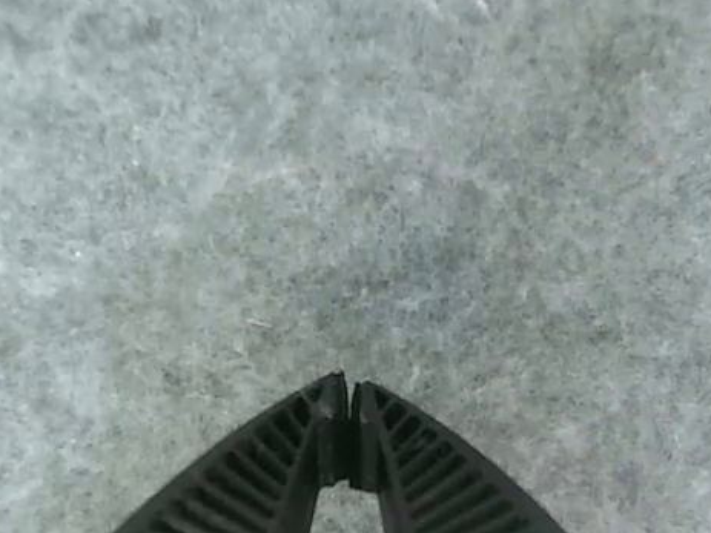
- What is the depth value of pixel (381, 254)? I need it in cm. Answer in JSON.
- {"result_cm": 13.8}
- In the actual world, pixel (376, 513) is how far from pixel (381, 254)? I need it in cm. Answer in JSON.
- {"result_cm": 5.2}
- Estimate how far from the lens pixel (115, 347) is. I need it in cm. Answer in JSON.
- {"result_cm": 13.3}
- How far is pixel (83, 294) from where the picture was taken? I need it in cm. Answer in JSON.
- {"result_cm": 13.3}
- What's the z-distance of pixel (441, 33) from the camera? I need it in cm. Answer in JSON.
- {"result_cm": 13.7}
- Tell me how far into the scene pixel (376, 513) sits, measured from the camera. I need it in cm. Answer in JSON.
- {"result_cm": 13.9}
